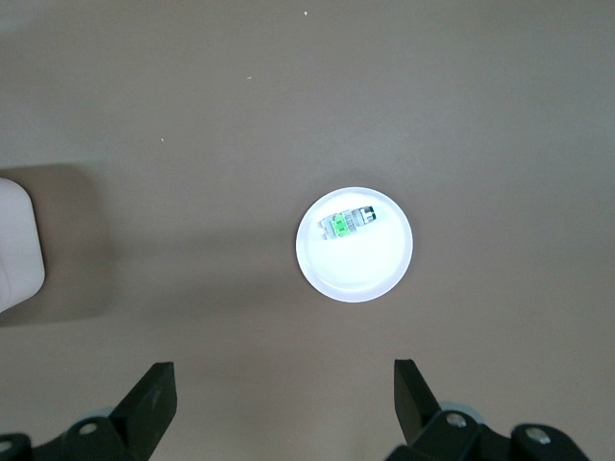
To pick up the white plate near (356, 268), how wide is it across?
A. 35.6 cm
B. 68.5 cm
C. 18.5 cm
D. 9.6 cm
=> C.
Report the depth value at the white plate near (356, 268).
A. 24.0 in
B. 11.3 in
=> A.
